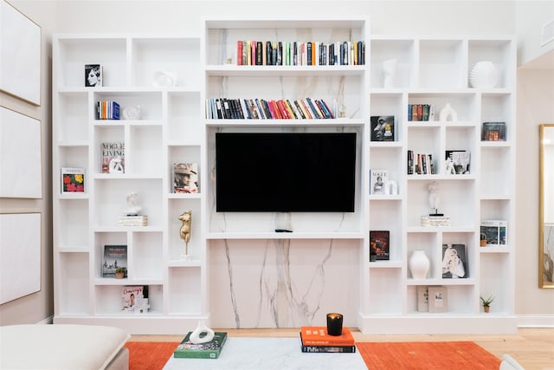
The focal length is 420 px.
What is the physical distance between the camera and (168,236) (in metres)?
3.49

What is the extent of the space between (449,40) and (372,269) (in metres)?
2.04

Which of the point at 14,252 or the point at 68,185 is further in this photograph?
the point at 68,185

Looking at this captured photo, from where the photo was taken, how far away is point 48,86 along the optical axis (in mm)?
3518

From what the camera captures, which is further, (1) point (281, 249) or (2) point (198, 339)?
(1) point (281, 249)

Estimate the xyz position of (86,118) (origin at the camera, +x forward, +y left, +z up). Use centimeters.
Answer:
(363, 166, 58)

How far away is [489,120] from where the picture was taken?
11.9 feet

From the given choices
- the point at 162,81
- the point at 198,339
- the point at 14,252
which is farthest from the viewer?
the point at 162,81

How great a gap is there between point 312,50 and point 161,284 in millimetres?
2321

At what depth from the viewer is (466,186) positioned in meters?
3.63

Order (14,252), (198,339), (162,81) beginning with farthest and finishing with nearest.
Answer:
(162,81)
(14,252)
(198,339)

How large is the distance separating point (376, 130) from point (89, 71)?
8.14ft

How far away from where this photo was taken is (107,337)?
2.05 metres

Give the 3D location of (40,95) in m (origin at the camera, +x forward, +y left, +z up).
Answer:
(3.35, 1.90, 0.72)

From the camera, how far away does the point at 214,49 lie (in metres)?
3.63

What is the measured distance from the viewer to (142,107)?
3.63 metres

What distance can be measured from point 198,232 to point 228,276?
0.46 m

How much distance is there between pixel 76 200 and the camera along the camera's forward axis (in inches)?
142

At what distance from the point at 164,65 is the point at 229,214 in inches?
56.2

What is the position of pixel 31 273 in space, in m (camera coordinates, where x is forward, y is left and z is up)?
(3.17, 1.87, -0.67)

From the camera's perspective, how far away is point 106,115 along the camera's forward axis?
11.4 feet

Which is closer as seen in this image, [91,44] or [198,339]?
[198,339]

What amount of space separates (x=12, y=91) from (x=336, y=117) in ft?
7.97
